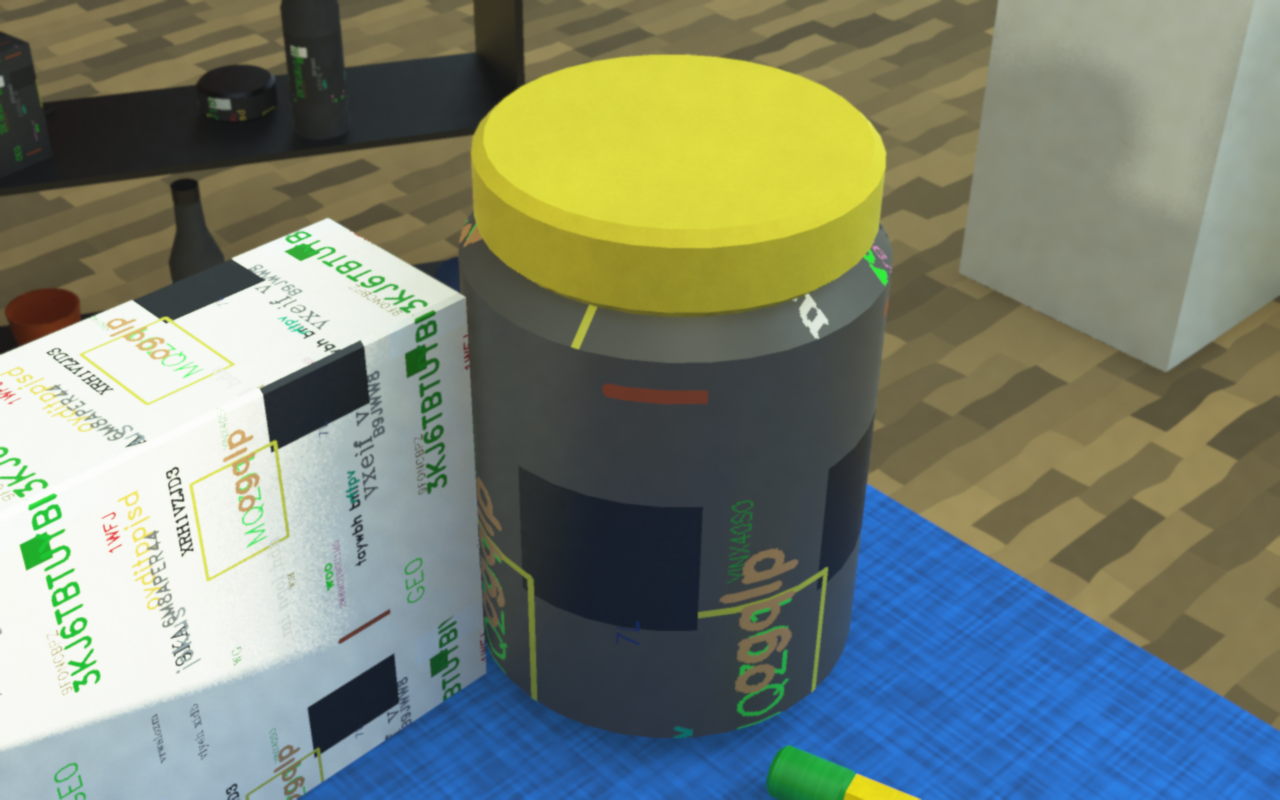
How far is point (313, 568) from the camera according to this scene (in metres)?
0.27

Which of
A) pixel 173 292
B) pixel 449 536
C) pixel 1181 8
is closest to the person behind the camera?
pixel 173 292

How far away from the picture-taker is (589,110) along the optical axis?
10.68 inches

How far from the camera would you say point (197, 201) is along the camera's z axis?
1782 millimetres

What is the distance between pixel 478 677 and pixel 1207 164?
1.64 meters

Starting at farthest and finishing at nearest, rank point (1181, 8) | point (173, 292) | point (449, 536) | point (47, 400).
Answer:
point (1181, 8) → point (449, 536) → point (173, 292) → point (47, 400)

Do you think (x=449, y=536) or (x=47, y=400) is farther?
(x=449, y=536)

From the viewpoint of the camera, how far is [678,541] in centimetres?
26.7

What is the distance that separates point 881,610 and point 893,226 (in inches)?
75.96

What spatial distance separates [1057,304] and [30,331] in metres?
1.20

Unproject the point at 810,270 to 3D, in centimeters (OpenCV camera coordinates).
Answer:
(2.6, -1.9, 24.8)

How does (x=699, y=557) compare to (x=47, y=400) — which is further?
(x=699, y=557)

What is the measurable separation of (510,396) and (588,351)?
0.070ft

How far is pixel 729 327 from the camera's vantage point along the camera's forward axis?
24.8 centimetres

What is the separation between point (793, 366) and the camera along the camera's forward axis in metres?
0.25

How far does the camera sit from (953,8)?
2.85 m

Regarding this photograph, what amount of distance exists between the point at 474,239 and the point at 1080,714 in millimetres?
142

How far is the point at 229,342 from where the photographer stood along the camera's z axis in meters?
0.25

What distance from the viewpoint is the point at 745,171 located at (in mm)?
254

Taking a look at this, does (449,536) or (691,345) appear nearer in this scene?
(691,345)

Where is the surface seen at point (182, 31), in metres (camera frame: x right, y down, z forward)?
(-0.752, -0.606, 2.722)

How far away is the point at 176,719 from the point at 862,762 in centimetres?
12.0

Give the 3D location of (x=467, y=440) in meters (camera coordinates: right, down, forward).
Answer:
(-0.029, 0.007, 0.280)
